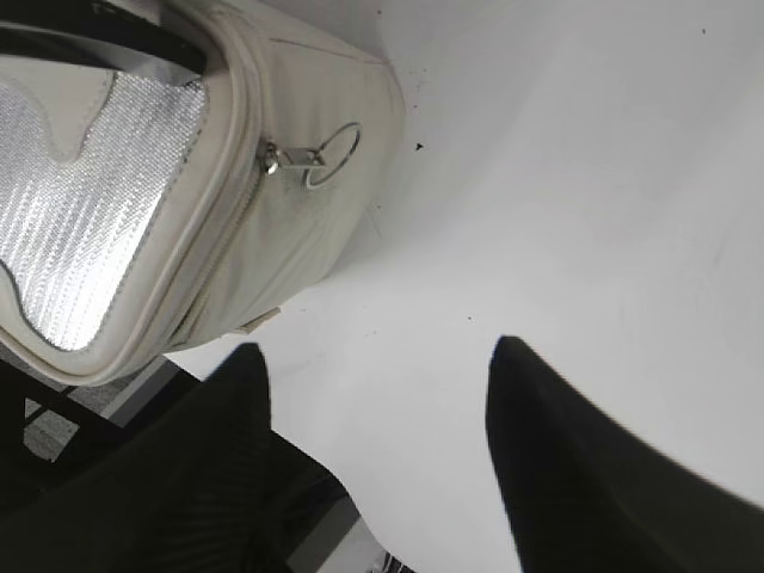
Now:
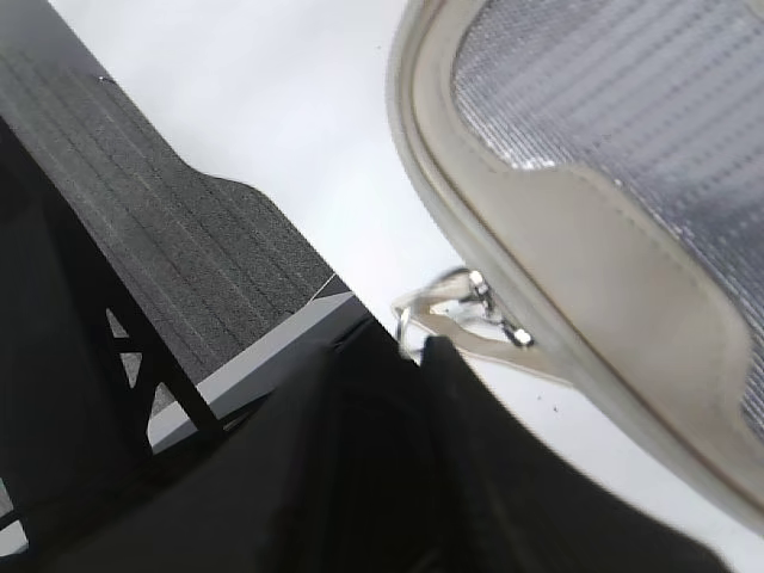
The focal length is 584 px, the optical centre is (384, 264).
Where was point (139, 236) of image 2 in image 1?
hidden
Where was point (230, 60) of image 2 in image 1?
out of view
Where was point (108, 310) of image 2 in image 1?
out of view
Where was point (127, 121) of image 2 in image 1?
hidden
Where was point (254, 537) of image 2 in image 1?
on the gripper
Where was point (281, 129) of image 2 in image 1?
out of view
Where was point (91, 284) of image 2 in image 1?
out of view
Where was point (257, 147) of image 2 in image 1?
out of view
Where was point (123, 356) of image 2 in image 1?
out of view
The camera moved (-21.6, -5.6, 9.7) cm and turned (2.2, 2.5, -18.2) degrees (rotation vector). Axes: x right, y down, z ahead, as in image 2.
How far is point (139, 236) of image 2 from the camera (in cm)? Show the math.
Match in image 1: hidden, so can't triangulate
Depth ≈ 116.0 cm
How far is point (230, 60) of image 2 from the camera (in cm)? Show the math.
Match in image 1: out of view, so can't triangulate
Depth ≈ 32.7 cm
